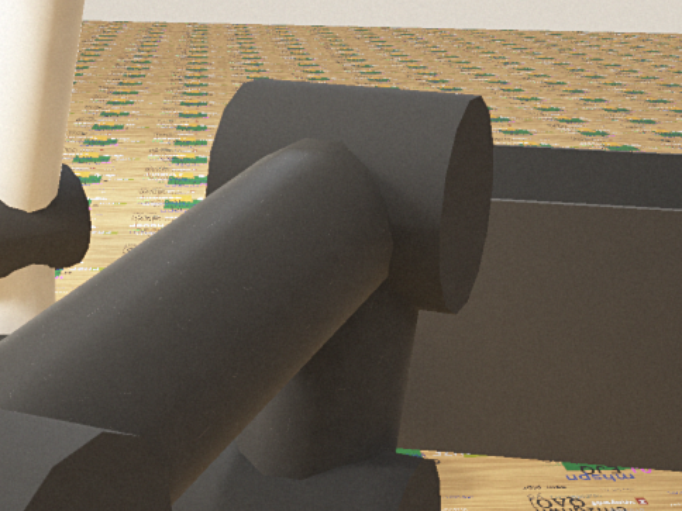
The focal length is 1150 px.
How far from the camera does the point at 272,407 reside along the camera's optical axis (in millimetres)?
540

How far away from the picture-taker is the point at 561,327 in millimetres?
931

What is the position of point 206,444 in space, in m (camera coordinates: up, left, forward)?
(-0.066, 0.047, 0.404)

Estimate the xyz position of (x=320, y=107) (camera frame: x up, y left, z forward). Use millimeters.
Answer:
(72, 10, 556)

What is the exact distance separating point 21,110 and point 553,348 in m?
0.510

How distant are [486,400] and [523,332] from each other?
6.7 centimetres

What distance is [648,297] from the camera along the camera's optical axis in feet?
3.006

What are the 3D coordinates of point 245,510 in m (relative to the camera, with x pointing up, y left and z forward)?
(-0.116, 0.043, 0.525)

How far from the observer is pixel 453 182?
53.4 cm

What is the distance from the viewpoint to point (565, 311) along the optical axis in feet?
3.043

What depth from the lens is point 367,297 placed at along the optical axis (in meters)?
0.525

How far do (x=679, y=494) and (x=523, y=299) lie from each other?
0.196 metres

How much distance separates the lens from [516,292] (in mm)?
928

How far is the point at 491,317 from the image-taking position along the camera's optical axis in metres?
0.936

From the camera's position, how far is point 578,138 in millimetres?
2522
